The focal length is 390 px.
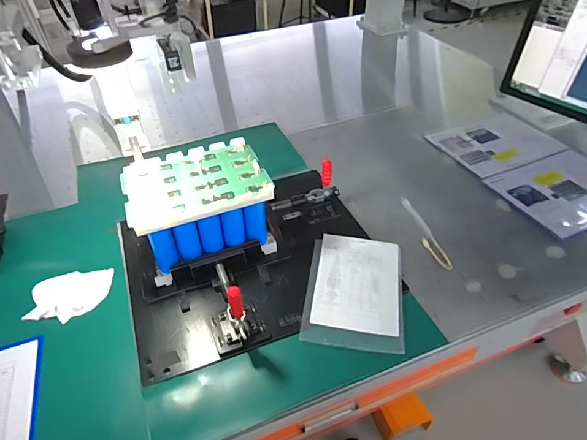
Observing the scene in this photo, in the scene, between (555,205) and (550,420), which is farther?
(550,420)

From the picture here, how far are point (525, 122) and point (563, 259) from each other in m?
0.527

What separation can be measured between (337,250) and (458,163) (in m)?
0.427

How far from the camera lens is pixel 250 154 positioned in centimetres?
74.5

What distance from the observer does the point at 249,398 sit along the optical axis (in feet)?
1.951

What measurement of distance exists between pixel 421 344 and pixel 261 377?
25.8cm

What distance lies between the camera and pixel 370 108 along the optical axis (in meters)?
1.888

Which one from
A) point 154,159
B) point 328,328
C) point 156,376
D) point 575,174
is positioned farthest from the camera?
point 575,174

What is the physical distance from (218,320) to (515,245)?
1.956ft

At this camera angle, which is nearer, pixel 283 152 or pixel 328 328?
pixel 328 328

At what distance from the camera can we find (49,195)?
169.8cm

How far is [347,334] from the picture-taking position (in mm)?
652

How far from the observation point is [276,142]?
40.69 inches

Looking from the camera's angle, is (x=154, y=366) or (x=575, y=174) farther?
(x=575, y=174)

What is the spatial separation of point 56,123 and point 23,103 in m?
0.189

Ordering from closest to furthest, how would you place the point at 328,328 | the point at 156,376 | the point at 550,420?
1. the point at 156,376
2. the point at 328,328
3. the point at 550,420

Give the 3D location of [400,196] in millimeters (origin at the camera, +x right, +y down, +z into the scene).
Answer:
(234, -52, 883)

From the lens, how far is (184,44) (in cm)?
58.7

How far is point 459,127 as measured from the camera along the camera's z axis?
41.97 inches

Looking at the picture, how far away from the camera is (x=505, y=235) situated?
82.5 centimetres

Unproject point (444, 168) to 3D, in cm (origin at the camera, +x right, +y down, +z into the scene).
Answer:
(36.2, -12.4, 97.0)

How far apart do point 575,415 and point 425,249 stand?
125.2cm

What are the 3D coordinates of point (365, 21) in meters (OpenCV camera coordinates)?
(0.301, -0.837, 1.673)
